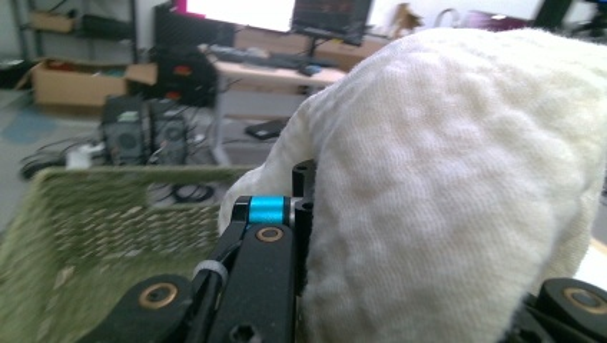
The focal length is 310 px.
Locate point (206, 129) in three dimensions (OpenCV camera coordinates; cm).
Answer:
(-69.6, -29.8, 225.2)

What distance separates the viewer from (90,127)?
2.058 metres

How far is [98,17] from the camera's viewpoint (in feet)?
7.630

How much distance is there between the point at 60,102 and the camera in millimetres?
2034

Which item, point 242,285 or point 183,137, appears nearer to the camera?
point 242,285

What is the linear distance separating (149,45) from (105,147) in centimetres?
161.0

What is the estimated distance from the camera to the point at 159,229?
0.340 meters

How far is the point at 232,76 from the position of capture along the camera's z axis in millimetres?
1354

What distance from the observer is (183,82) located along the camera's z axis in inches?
100.21

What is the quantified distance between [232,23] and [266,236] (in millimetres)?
1707

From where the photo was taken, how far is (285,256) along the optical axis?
0.224 feet

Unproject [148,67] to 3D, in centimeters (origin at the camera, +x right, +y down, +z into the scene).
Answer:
(-122.6, -81.4, 244.6)

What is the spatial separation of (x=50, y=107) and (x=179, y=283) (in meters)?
2.775

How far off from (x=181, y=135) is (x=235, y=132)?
81.9 cm

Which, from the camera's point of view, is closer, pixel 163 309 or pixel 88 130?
pixel 163 309

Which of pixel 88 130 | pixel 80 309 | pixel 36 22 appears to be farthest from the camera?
pixel 36 22

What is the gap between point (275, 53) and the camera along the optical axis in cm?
185.0

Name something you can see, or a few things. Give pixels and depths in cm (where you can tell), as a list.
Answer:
- cloth (443, 186)
- basket (108, 215): 30.9 cm
